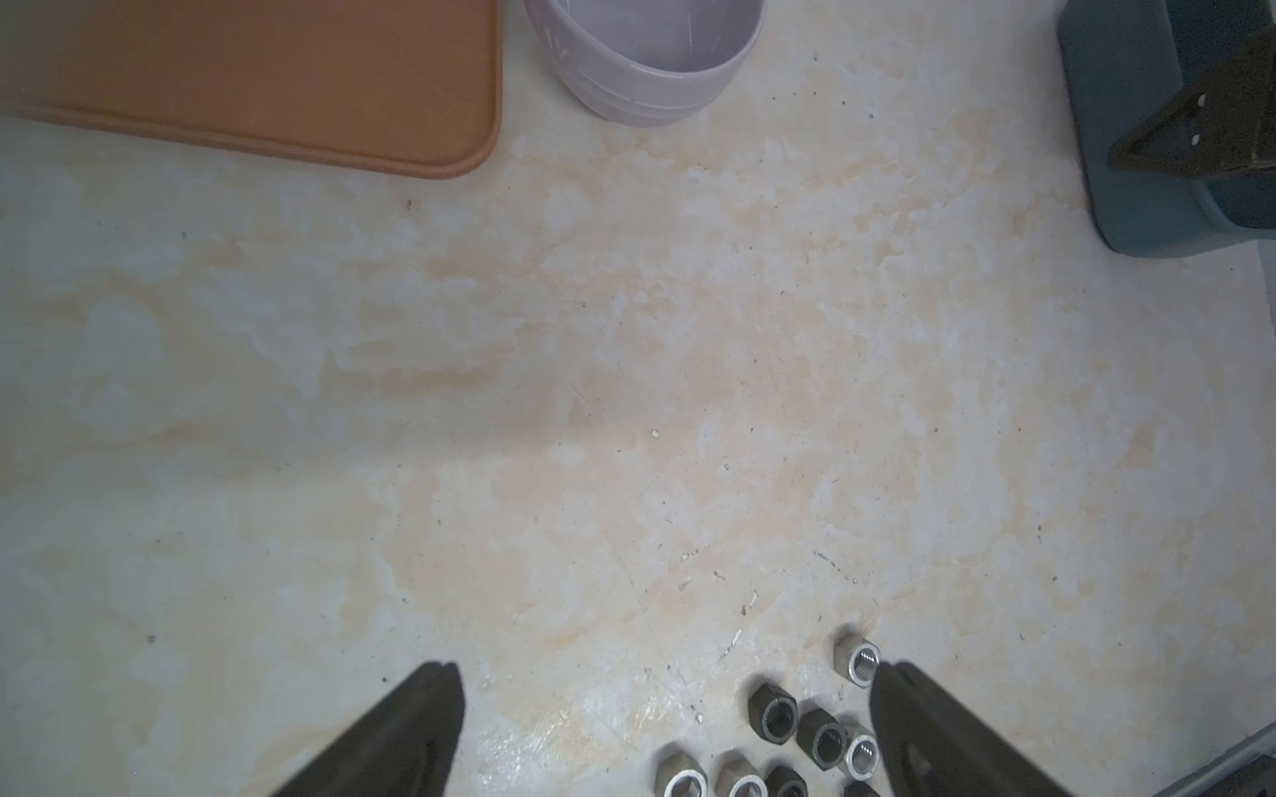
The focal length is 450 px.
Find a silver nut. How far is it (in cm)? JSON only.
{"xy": [857, 657], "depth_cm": 26.2}
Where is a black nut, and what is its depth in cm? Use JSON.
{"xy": [773, 707], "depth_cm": 23.5}
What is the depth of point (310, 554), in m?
0.189
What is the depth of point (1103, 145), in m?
0.359
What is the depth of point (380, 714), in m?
0.074
